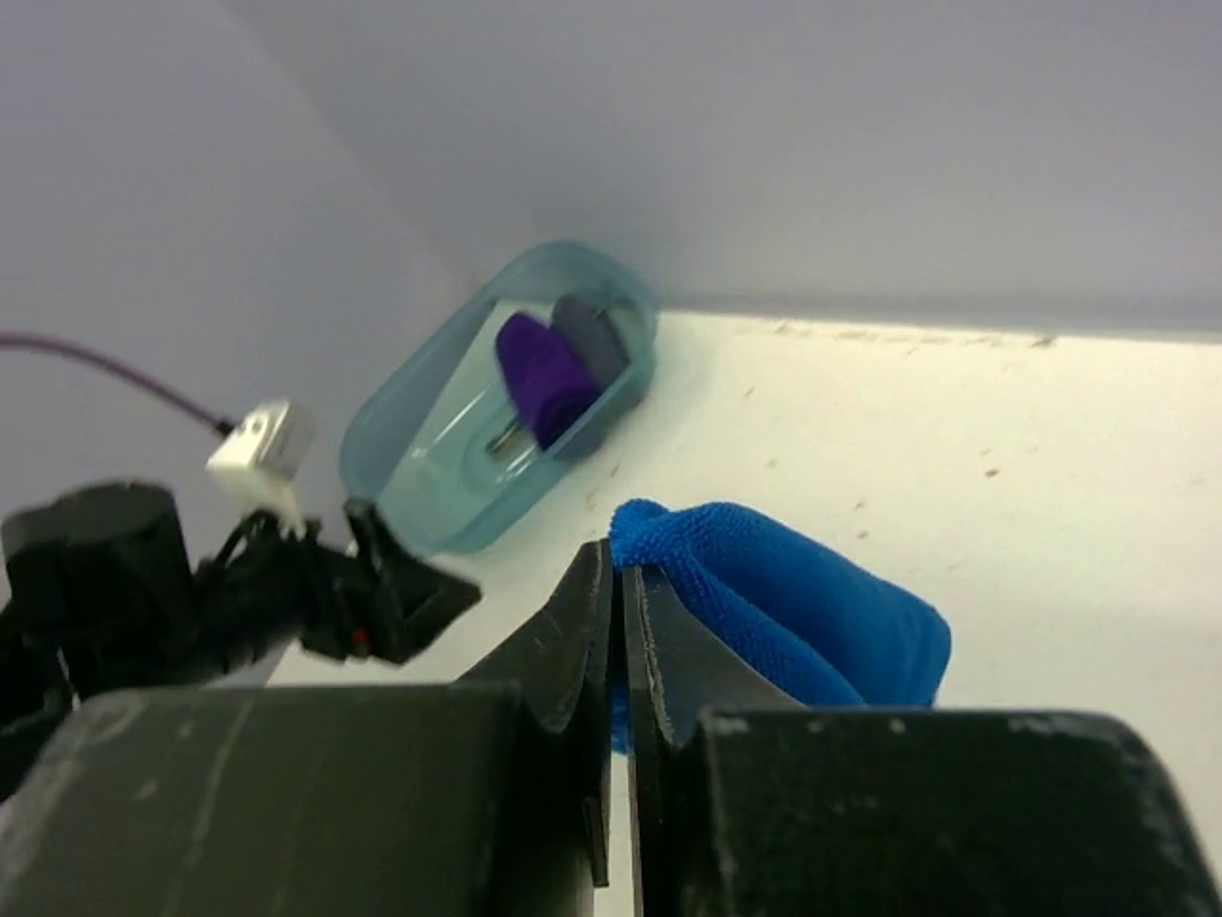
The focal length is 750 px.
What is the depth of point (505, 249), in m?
0.88
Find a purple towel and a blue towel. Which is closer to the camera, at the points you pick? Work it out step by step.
Purple towel: pixel (554, 390), depth ≈ 71.9 cm
Blue towel: pixel (728, 554), depth ≈ 12.8 cm
Depths: 12.8 < 71.9
Answer: blue towel
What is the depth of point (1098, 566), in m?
0.50
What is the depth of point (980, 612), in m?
0.52
